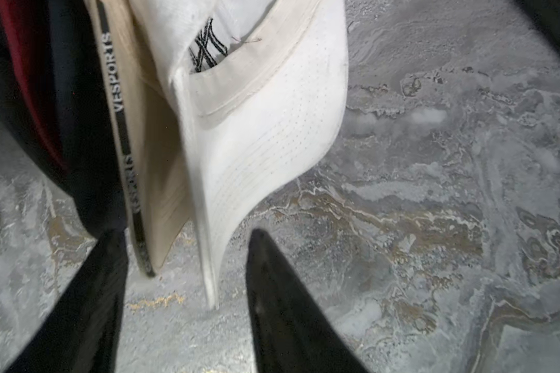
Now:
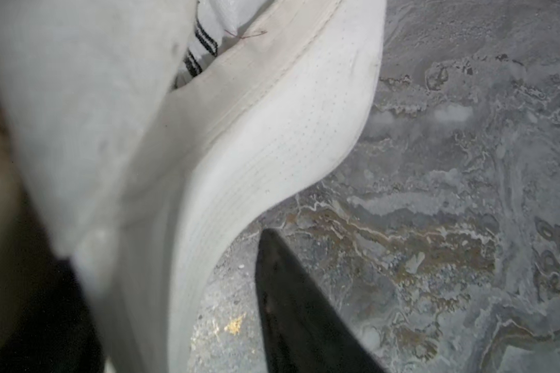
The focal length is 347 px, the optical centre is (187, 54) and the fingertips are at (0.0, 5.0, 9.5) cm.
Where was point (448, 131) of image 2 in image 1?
[426, 130]
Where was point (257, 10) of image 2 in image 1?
[254, 25]
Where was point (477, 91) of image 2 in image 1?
[448, 97]
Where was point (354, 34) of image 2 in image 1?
[325, 41]
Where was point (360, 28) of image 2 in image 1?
[329, 36]
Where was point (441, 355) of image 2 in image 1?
[440, 329]
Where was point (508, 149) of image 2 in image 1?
[483, 147]
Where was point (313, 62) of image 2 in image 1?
[298, 62]
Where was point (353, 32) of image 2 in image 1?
[325, 40]
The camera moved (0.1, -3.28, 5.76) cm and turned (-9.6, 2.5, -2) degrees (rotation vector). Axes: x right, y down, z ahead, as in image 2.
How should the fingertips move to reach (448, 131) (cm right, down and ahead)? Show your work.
Match in image 1: (426, 130)
Lens distortion: small
Without the rotation = (426, 130) rotated by (9.6, -2.5, 2) degrees = (397, 77)
Shift in y = 77 - 131 = -54 px
Pixels from centre = 77 - 54 = 23 px
Depth = (focal length * move down - pixels from centre * move ahead) / shift = (347 * (-3.28) - 23 * 5.76) / (-54) = (-1138.16 - 132.48) / (-54) = -1270.64 / (-54) = 23.5 cm
Right of the camera ~ 17.8 cm
Down from the camera ~ 4.9 cm
From the fingertips = (right, down, depth) - fingertips = (17.8, 4.9, 23.5) - (0.0, 5.0, 9.5) = (17.8, -0.1, 14.0) cm
Between the fingers? no
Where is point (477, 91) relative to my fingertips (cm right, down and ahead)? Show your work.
Match in image 1: (448, 97)
Lens distortion: small
Without the rotation = (448, 97) rotated by (9.6, -2.5, 2) degrees = (422, 47)
Shift in x = 422 - 477 = -55 px
Pixels from centre = 422 - 187 = 235 px
Depth = (focal length * move right - pixels from centre * move ahead) / shift = (347 * 0.1 - 235 * 5.76) / (-55) = (34.7 - 1353.6) / (-55) = -1318.9 / (-55) = 24.0 cm
Right of the camera ~ 20.2 cm
Down from the camera ~ 2.5 cm
From the fingertips = (right, down, depth) - fingertips = (20.2, 2.5, 24.0) - (0.0, 5.0, 9.5) = (20.2, -2.5, 14.5) cm
Between the fingers? no
